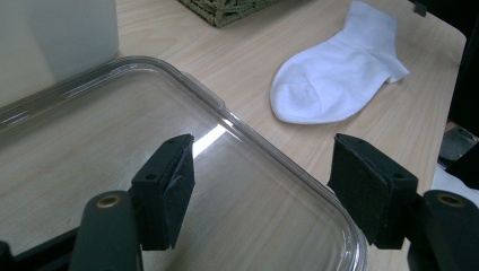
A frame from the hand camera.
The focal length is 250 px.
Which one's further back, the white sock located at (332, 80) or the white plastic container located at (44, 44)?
The white sock.
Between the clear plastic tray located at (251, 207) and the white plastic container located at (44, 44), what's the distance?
14 cm.
